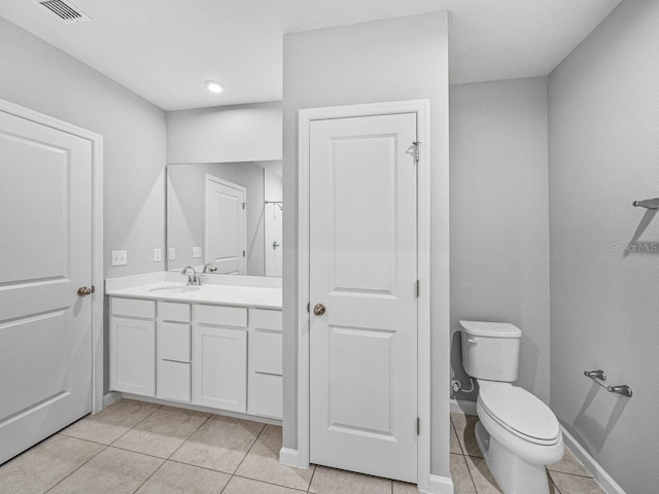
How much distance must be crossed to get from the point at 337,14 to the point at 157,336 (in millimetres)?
2370

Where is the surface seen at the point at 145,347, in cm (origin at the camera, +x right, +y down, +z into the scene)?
(-136, 74, 227)

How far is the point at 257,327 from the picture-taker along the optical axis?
205 centimetres

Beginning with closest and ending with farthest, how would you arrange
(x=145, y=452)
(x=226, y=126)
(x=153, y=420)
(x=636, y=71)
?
(x=636, y=71) < (x=145, y=452) < (x=153, y=420) < (x=226, y=126)

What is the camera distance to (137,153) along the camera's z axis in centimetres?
262

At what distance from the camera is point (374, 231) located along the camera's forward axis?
161 centimetres

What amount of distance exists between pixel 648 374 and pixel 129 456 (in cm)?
274

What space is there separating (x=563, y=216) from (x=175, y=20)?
8.70 ft

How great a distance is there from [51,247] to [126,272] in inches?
23.6

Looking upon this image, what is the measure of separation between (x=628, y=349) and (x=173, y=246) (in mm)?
3281

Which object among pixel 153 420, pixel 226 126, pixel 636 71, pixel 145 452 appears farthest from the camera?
pixel 226 126

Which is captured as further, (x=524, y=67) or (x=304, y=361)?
(x=524, y=67)

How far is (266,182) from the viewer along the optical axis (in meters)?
2.62

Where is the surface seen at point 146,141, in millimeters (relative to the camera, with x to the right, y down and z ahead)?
(-1607, -928, 2707)

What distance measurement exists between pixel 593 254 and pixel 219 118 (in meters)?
2.97

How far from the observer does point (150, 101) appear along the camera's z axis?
8.98 ft

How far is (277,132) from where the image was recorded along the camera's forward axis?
266 cm

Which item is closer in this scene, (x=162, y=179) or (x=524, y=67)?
(x=524, y=67)

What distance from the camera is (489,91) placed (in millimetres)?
2311

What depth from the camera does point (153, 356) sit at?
7.39 ft

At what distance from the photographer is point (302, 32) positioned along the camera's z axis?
176 centimetres

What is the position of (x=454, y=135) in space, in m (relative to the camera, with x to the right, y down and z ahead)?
(0.96, -0.86, 2.36)

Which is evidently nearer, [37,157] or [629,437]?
[629,437]
